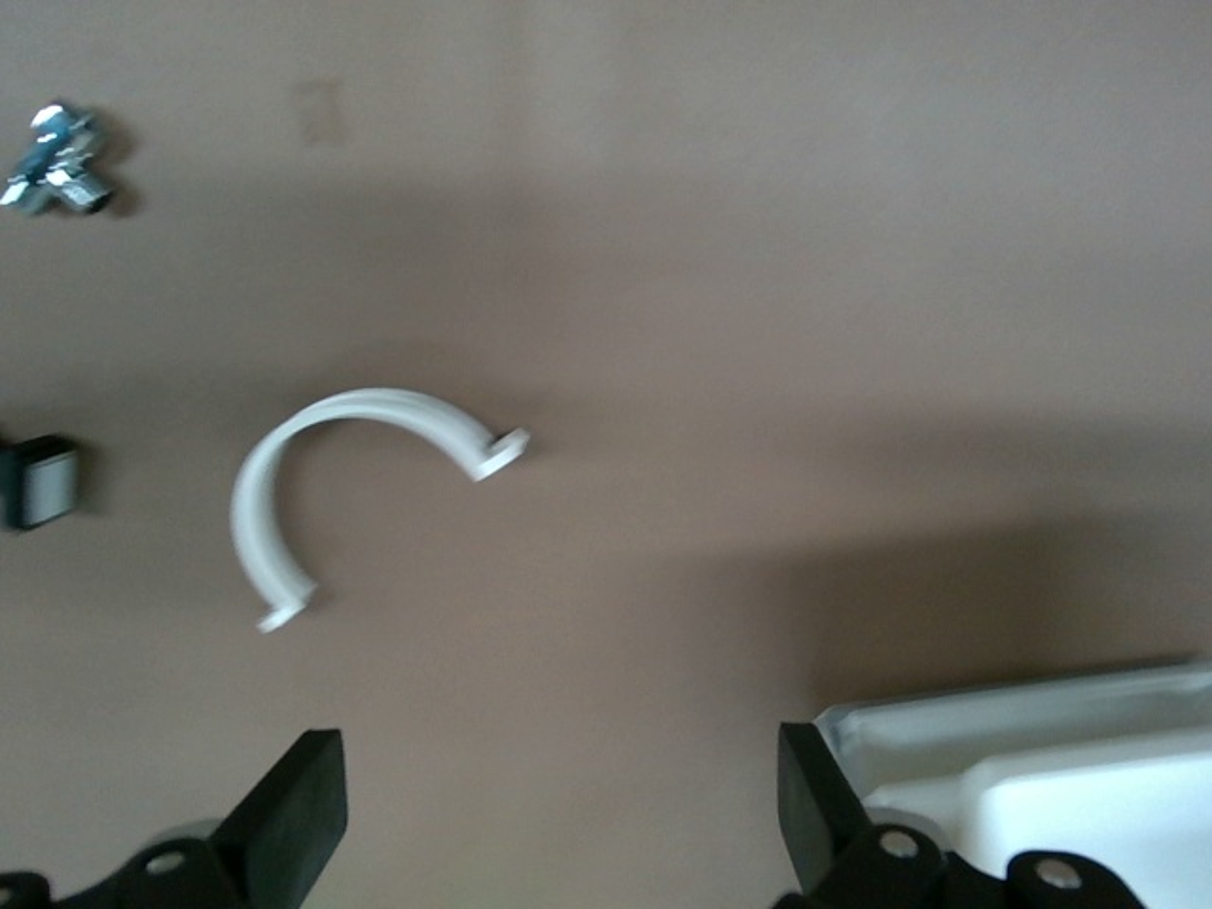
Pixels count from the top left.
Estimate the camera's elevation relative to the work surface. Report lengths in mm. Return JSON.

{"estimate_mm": 402}

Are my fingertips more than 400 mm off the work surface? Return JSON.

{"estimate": false}

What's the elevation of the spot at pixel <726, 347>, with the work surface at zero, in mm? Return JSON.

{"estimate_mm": 0}

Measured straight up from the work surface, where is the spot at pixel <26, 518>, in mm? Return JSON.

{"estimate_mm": 29}

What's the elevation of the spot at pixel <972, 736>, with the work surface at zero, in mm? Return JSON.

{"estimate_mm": 26}

